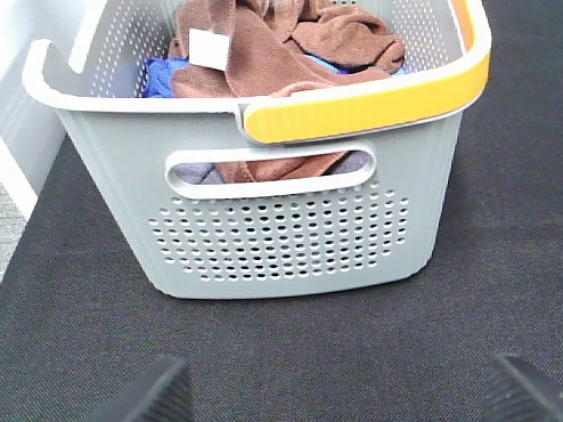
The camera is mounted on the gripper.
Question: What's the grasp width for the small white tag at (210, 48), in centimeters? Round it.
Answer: 3

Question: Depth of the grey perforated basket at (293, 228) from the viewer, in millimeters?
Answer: 372

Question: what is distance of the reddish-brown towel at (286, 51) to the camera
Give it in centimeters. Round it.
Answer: 50

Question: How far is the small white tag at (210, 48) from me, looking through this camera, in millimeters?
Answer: 448

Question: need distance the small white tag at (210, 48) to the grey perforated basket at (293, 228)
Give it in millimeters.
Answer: 179

